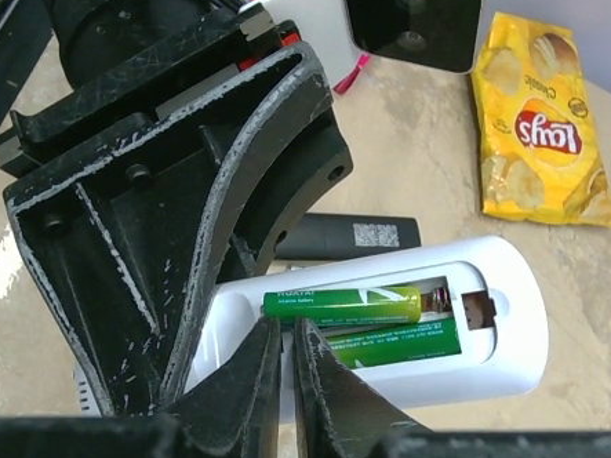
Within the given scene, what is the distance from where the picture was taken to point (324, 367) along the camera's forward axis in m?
0.105

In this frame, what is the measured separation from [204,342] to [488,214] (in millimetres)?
411

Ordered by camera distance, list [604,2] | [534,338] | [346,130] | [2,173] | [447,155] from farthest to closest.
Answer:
[604,2] > [447,155] > [346,130] > [2,173] > [534,338]

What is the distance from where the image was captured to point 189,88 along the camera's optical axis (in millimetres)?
165

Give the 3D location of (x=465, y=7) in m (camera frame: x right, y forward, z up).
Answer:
(0.044, 0.156, 0.061)

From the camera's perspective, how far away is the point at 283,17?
0.543 feet

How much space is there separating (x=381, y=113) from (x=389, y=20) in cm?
35.2

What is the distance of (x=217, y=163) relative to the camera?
0.154 meters

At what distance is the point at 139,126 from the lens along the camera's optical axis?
0.153 metres

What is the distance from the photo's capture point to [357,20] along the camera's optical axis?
0.176m

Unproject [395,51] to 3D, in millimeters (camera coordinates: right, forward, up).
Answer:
(30, 184, 58)

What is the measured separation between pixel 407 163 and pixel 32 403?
0.363 m

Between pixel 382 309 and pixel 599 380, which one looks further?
pixel 599 380

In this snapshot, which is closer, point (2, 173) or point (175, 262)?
point (175, 262)

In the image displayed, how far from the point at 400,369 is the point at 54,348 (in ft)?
0.908

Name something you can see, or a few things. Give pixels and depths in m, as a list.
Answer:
- slim white plastic remote control (501,338): 0.143 m
- yellow chips bag (537,130): 0.559 m
- black bar-shaped remote (349,236): 0.439 m

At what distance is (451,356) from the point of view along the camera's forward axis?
0.144m

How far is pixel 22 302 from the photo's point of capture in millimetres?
346
